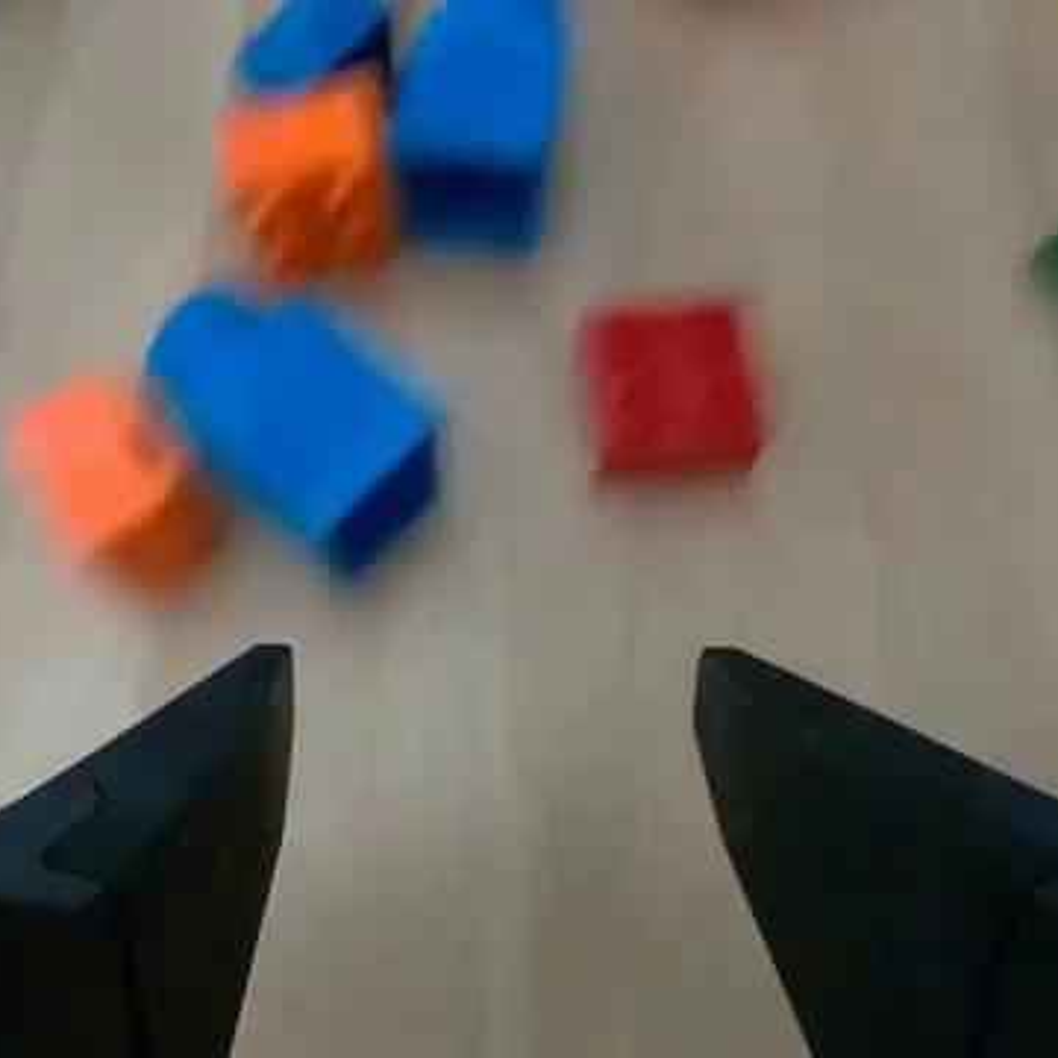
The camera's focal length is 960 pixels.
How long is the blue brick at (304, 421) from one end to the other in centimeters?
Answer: About 6 cm.
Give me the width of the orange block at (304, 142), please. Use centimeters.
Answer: About 3 cm.
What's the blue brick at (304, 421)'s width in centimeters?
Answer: About 4 cm.
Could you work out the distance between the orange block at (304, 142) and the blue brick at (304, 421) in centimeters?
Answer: About 6 cm.
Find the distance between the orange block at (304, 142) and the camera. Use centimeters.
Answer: About 19 cm.
